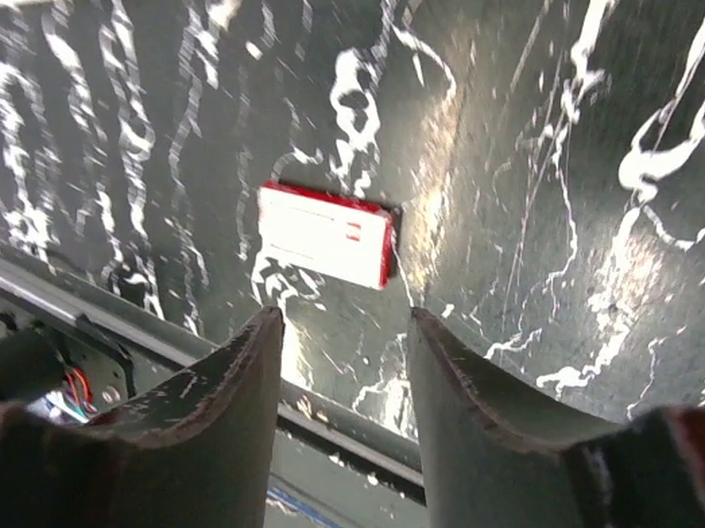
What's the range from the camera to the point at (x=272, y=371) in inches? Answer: 4.8 inches
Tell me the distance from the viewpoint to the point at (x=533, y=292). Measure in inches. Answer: 9.3 inches
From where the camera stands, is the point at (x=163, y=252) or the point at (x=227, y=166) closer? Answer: the point at (x=227, y=166)
